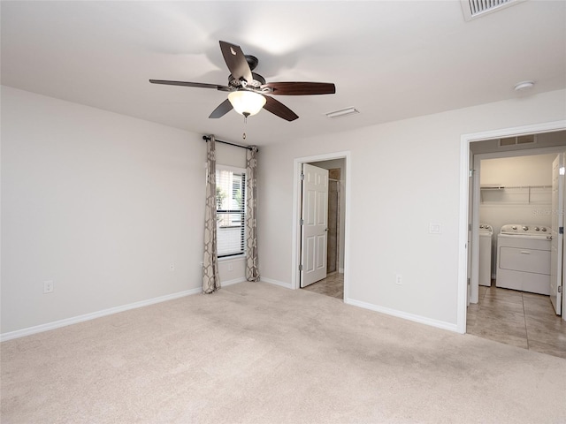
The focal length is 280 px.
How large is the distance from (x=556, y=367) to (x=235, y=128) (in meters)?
4.24

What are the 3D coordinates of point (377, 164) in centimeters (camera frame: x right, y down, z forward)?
(126, -63, 376)

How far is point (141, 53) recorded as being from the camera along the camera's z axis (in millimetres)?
2113

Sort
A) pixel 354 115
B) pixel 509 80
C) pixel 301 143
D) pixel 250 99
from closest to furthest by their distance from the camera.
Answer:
pixel 250 99 < pixel 509 80 < pixel 354 115 < pixel 301 143

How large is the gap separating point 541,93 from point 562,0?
150 cm

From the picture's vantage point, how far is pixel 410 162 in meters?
3.48

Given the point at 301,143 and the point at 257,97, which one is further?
the point at 301,143

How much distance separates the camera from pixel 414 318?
3.41 metres

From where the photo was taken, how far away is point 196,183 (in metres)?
4.40

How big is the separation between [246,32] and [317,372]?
256 cm

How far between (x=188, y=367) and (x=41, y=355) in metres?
1.37

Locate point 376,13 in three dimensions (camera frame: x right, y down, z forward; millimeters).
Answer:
(551, -1173, 1658)

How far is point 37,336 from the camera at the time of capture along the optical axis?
2848 mm

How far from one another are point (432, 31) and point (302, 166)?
304 centimetres

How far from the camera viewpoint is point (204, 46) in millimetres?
2006

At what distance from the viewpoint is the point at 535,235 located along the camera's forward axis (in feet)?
15.5

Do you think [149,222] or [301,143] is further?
[301,143]

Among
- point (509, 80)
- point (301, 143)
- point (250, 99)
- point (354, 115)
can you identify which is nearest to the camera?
point (250, 99)

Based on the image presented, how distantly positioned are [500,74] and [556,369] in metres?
2.50

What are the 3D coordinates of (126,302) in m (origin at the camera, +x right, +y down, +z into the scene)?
(-2.02, 1.17, 3.62)

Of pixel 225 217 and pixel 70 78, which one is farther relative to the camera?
pixel 225 217

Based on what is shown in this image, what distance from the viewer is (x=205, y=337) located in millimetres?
2846

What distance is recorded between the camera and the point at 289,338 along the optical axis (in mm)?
2850
